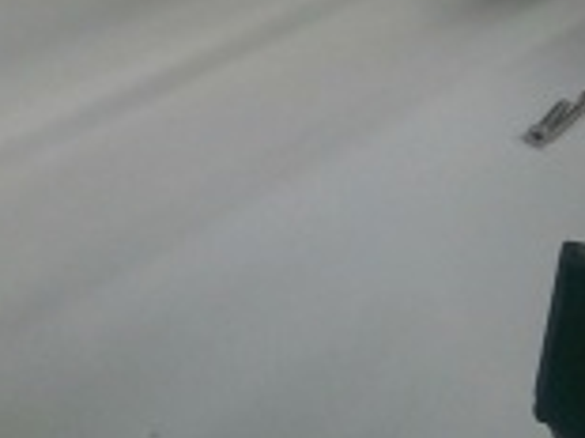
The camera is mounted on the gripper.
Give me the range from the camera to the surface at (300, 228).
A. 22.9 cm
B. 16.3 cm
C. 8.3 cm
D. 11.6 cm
A
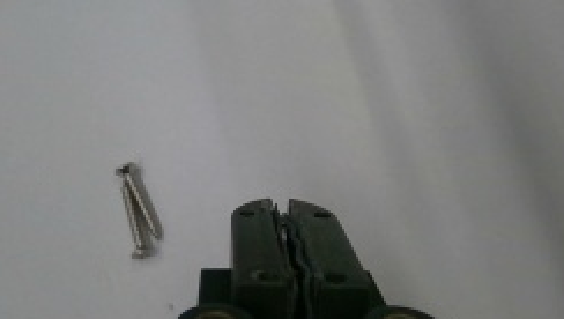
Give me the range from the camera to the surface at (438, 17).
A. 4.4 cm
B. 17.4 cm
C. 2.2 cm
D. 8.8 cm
B
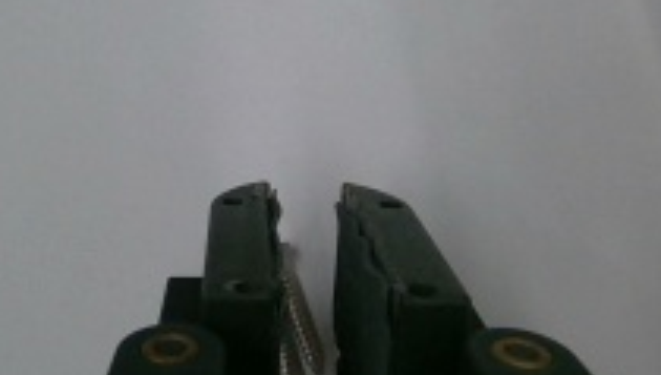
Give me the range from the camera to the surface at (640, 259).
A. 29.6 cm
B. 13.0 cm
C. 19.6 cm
B
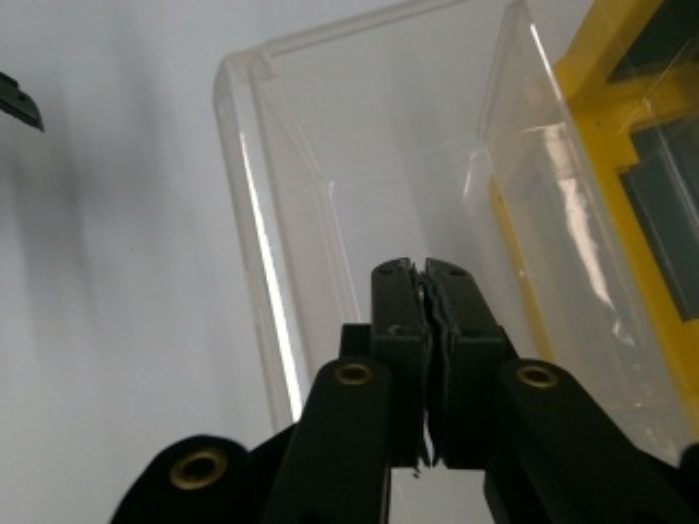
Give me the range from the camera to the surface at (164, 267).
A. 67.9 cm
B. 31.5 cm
B
